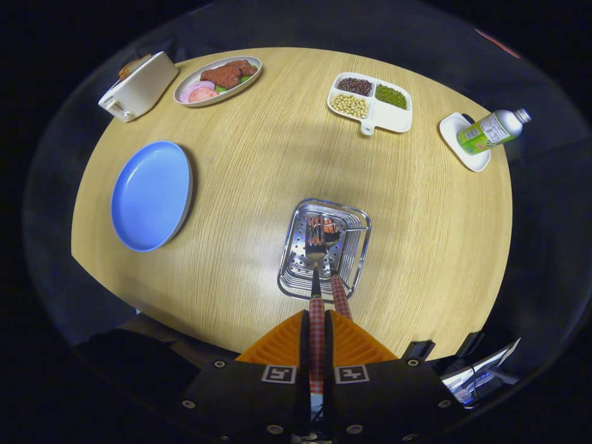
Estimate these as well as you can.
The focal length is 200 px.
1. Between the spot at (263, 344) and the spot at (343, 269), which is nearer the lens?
spot at (263, 344)
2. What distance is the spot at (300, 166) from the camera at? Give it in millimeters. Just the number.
289
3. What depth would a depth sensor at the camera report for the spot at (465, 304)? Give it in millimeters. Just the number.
242
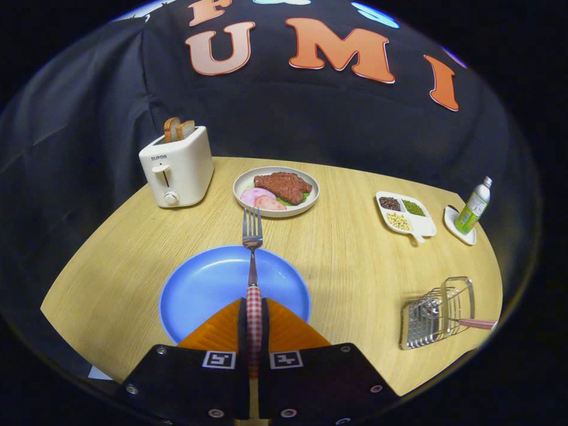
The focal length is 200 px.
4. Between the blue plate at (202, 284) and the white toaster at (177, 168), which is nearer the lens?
blue plate
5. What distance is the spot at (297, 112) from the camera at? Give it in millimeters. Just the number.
598
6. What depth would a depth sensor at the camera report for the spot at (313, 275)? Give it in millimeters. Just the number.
293
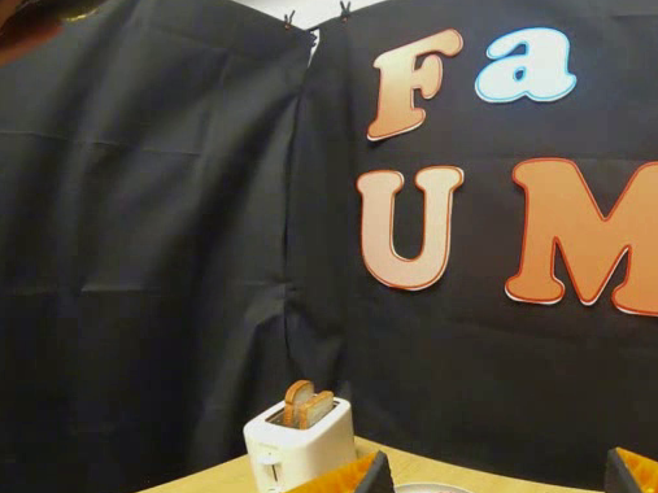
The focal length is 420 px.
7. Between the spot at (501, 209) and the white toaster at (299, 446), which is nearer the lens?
white toaster at (299, 446)
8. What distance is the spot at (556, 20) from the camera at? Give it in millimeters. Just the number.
705
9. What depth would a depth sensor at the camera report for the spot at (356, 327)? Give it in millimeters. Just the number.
1049
